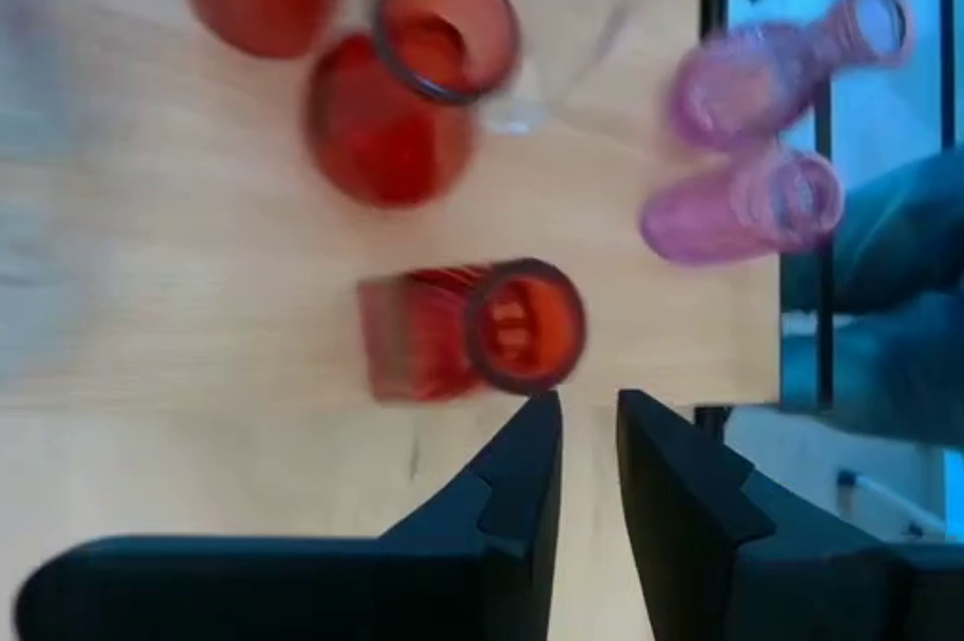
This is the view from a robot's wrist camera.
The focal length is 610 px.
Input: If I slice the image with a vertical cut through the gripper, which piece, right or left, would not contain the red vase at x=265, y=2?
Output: Right
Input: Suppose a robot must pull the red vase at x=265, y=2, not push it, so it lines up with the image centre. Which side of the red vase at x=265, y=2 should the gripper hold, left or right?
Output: Right
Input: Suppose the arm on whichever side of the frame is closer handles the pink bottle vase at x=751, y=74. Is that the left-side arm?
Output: No
